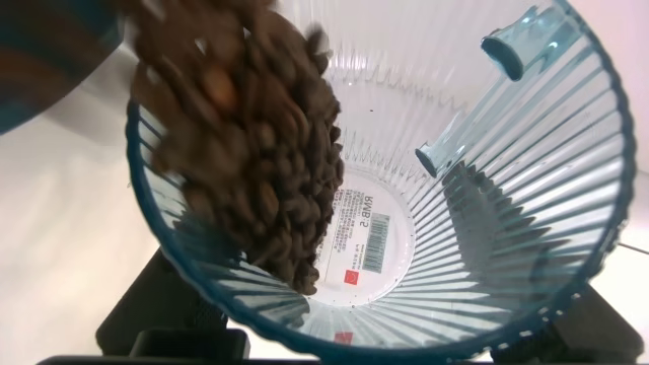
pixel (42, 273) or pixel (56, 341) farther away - Pixel (56, 341).
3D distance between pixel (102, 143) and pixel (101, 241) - 82 mm.
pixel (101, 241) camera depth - 244 mm.
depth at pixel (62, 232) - 198 mm.
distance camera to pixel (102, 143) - 208 mm.
